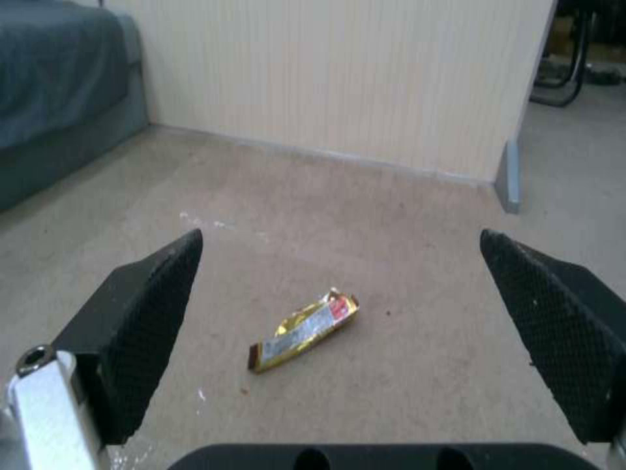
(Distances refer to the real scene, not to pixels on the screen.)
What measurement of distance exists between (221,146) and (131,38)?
1.229 ft

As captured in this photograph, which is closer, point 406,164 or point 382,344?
point 382,344

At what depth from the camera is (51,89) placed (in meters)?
0.783

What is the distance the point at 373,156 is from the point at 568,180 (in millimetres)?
640

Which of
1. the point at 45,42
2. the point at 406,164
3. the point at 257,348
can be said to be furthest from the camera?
the point at 406,164

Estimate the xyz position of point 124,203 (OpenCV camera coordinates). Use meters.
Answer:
(-0.482, -0.064, 0.806)

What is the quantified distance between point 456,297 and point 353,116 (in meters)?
0.569

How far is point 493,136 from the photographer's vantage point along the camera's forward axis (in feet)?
3.068

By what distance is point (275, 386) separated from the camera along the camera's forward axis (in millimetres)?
461

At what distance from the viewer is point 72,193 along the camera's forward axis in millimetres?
824

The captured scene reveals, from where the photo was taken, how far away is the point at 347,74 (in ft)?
3.171

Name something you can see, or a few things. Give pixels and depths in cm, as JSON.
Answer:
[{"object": "gold snack wrapper", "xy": [304, 330], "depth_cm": 49.7}]

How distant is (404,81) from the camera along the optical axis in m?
0.933

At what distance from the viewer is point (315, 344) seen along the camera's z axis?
0.515 meters

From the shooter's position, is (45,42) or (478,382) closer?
(478,382)

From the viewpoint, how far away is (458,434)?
42.2 centimetres

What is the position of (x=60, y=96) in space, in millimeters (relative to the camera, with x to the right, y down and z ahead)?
(-649, -268, 807)

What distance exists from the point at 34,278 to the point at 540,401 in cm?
87.1
